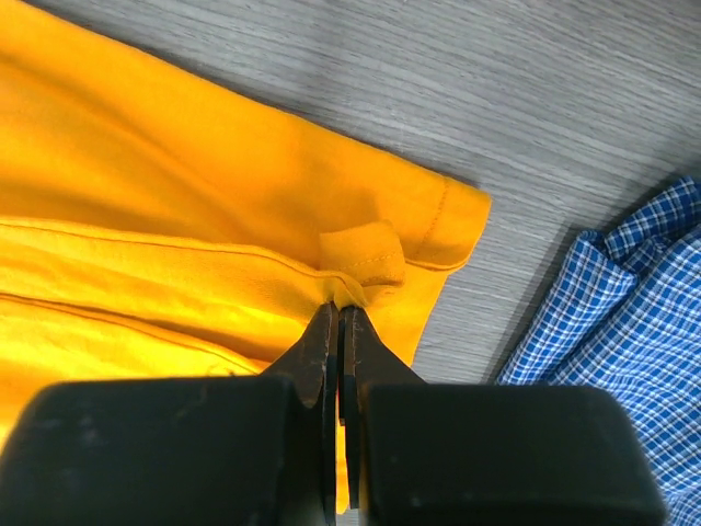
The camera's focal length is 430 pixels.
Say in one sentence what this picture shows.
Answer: A black gripper holds part of a yellow-orange garment or cloth on a grey wood-grain surface, with a blue checked cloth off to the right.
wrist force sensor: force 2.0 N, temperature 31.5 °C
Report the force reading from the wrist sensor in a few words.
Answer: 2.0 N
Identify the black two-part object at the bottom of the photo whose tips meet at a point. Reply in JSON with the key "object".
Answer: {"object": "gripper"}
How far is the blue checked cloth @ (624, 329) from where the picture was taken?
Answer: about 7.4 in
The spot at (221, 221) to the blue checked cloth @ (624, 329), how far?
Answer: about 7.0 in
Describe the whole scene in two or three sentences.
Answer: A black two-fingered gripper is pinching a fold of a bright yellow-orange piece of fabric with stitched seams. The fabric lies on a grey surface with a wood-grain pattern. To the right, a bunched blue and white checked cloth is partly in view.
